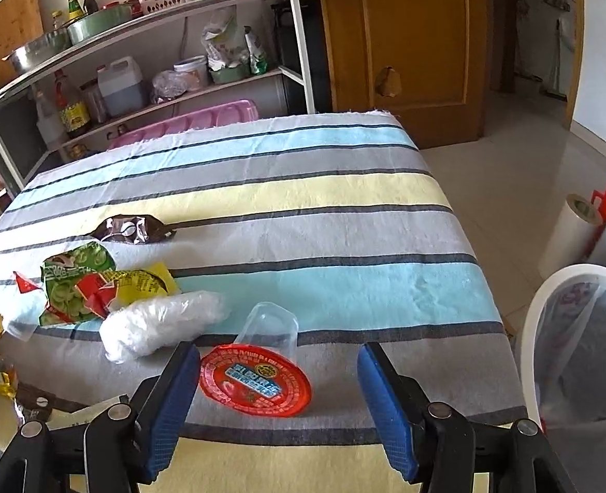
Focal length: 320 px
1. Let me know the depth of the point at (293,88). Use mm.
Its depth is about 1154 mm.
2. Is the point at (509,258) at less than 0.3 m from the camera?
no
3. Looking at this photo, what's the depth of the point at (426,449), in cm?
It's roughly 6 cm from the lens.
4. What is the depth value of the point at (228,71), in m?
1.02 m from the camera.
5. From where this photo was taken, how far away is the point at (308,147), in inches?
About 12 in.
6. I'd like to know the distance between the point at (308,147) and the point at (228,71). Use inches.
Roughly 37 in in a straight line.
